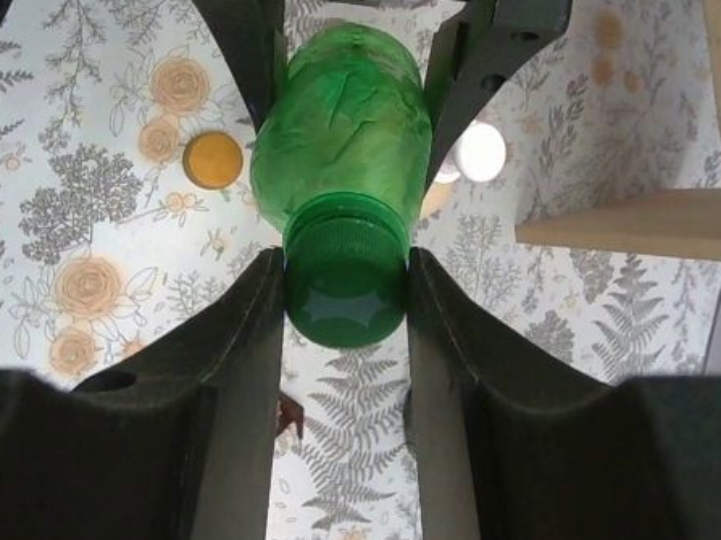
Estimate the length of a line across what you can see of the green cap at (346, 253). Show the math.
True span ≈ 3.5 cm
Edges: (346, 194), (346, 347)
Apparent span = 347 - 194 = 153 px
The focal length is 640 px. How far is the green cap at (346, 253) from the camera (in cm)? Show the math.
Depth = focal length × true span / apparent span = 640 × 3.5 / 153 = 14.6 cm
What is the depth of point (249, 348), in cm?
8.9
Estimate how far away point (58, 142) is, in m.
0.402
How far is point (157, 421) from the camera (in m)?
0.044
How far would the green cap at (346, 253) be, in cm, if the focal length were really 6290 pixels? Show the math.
Depth = focal length × true span / apparent span = 6290 × 3.5 / 153 = 143.9 cm
